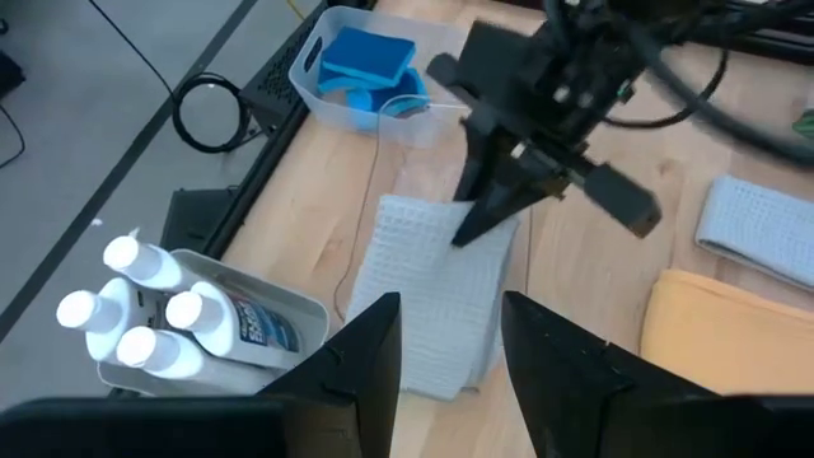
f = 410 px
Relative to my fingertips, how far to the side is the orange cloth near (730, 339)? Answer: Right 0.30 m
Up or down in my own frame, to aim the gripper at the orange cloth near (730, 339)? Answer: Down
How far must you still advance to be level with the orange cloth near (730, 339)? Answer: 0.24 m
